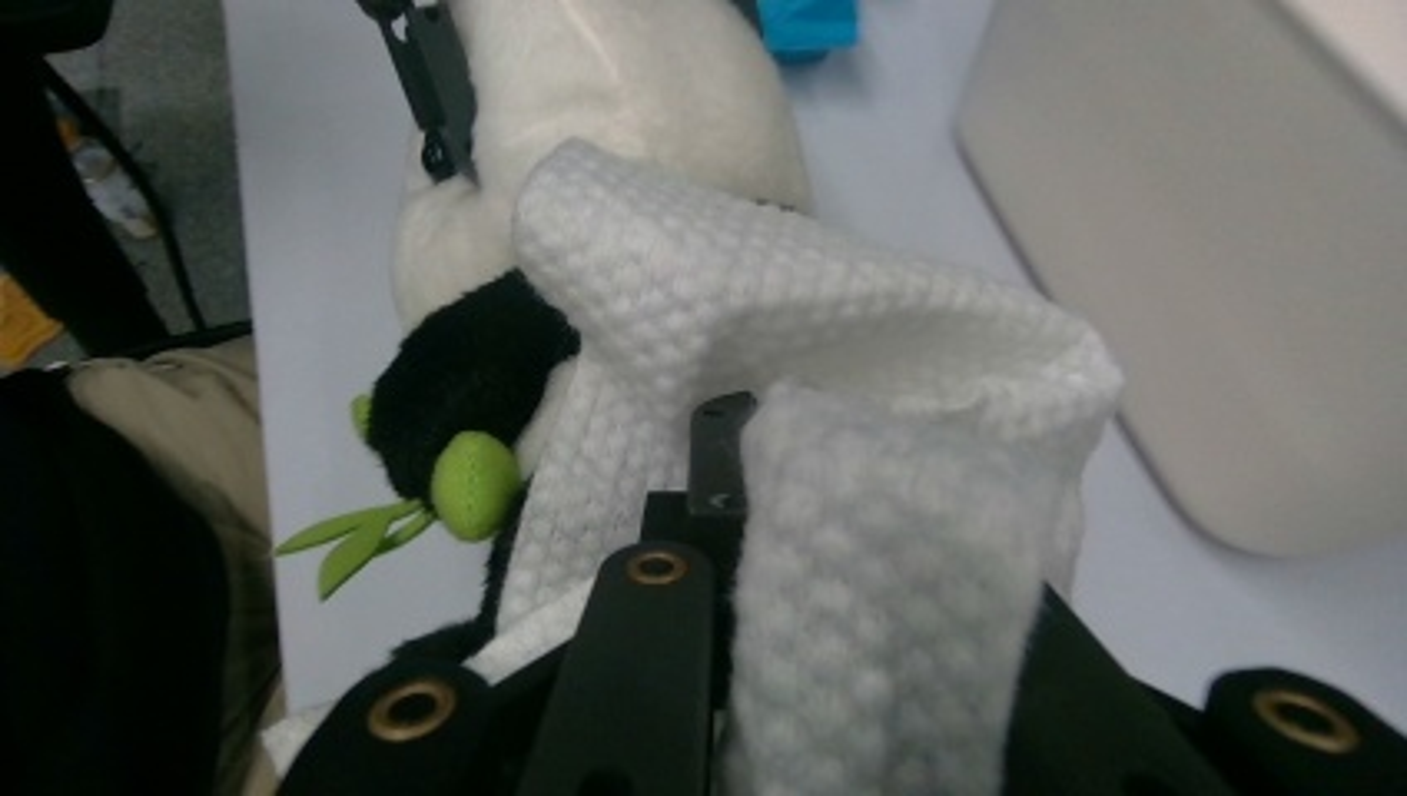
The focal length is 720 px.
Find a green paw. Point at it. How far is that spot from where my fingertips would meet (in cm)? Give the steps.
Where the fingertips would meet: at (760, 440), depth ≈ 11.2 cm
Green paw: at (472, 482), depth ≈ 12.9 cm
Ahead = object depth − fingertip depth = 12.9 − 11.2 = 1.7 cm
Right of the fingertips ≈ -5.0 cm
Down from the fingertips ≈ 0.9 cm
Total distance = √(ahead² + right² + down²) = √(1.7² + (-5.0)² + 0.9²) = 5.4 cm
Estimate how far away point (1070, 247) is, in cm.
28.6
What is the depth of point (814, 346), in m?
0.11
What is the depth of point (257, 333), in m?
0.30
